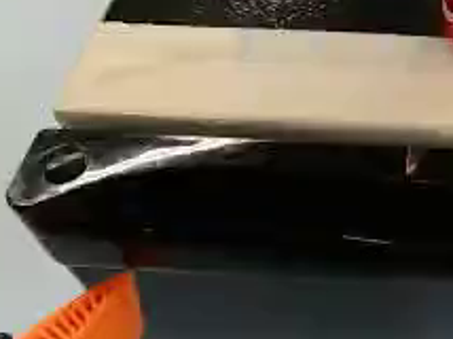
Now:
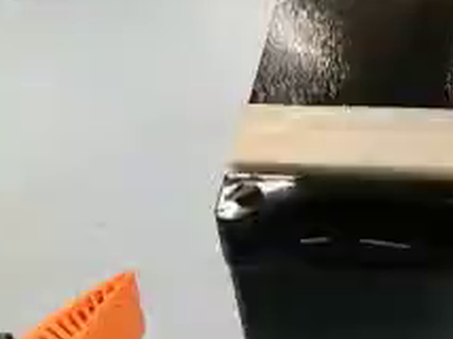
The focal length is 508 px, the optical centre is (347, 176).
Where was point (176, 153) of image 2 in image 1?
hidden
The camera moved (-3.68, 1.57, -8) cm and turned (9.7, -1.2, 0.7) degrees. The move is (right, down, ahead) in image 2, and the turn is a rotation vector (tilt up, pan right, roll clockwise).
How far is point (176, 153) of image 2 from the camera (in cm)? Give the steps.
Match in image 1: hidden, so can't triangulate
Estimated depth ~ 143.8 cm
